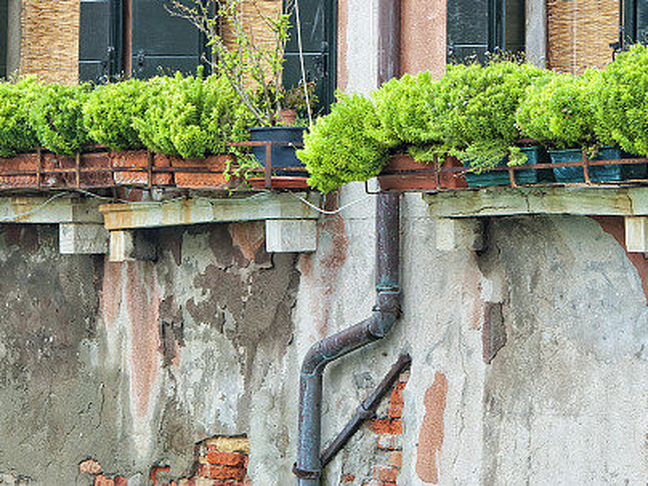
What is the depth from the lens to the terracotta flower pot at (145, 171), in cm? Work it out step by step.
Edge pixels: (111, 169), (171, 168)
True span across the line of sight: about 28.6 cm
Apparent span = sqrt((171 - 111)^2 + (169 - 168)^2) = 60 px
Focal length: about 3770 px
Distance from the camera = focal length * true span / apparent span = 3770 * 28.6 / 60 = 1797.0 cm
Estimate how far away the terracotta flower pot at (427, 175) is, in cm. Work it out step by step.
Edge pixels: (376, 176), (464, 176)
True span across the line of sight: about 38.4 cm
Apparent span = 464 - 376 = 88 px
Distance from the camera = focal length * true span / apparent span = 3770 * 38.4 / 88 = 1645.1 cm
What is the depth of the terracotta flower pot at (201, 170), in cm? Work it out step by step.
Edge pixels: (172, 158), (232, 158)
True span across the line of sight: about 28.2 cm
Apparent span = 232 - 172 = 60 px
Distance from the camera = focal length * true span / apparent span = 3770 * 28.2 / 60 = 1771.9 cm
